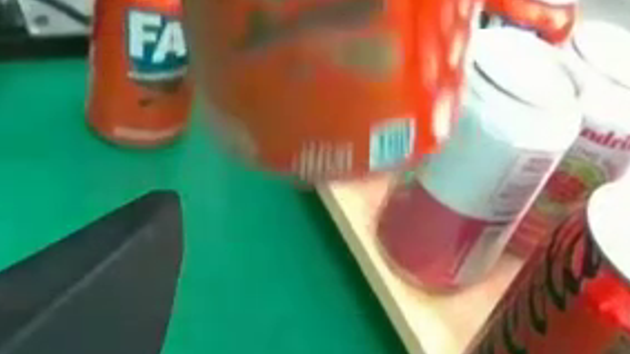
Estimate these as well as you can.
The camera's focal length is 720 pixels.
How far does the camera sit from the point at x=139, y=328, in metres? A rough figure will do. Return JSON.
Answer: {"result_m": 0.09}
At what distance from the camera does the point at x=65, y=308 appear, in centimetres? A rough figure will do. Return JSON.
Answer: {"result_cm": 7}
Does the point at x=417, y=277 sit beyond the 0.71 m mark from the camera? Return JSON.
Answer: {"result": false}
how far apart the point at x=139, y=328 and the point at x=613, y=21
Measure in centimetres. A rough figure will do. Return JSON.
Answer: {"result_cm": 301}
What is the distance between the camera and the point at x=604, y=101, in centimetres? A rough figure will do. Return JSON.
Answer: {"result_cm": 32}
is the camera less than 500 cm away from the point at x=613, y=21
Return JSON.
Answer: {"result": true}
